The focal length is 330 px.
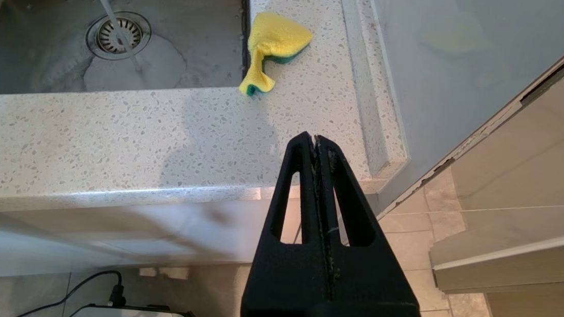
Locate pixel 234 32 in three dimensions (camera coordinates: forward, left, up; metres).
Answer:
(0.623, 0.090, 0.240)

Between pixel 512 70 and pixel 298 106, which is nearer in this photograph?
pixel 512 70

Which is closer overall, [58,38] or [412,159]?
[412,159]

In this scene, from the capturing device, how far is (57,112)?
31.4 cm

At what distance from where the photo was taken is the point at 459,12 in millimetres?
209

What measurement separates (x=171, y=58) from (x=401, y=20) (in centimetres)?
44.3

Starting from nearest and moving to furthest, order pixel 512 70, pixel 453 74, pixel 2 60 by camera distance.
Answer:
pixel 512 70 < pixel 453 74 < pixel 2 60

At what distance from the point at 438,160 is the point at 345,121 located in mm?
101

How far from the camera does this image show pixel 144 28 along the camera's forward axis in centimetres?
62.3

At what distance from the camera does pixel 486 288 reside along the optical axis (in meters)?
0.730

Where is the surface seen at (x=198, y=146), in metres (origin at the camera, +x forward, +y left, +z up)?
(0.301, 0.077, 0.011)

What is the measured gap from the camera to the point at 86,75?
58.0 cm

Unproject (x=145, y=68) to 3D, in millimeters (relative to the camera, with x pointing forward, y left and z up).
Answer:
(590, 247, 163)

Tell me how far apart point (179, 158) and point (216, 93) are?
0.247 feet

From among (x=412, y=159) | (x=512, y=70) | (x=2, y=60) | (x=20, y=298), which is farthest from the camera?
(x=20, y=298)

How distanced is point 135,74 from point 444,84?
20.72 inches

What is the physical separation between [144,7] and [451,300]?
1.001 m

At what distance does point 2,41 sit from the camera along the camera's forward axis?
59.4 cm

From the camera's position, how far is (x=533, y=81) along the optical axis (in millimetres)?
157

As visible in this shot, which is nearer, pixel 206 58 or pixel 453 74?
pixel 453 74

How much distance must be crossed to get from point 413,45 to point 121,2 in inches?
23.83

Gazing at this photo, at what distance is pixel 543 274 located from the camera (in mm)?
572

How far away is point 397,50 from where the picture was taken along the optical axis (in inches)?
11.57
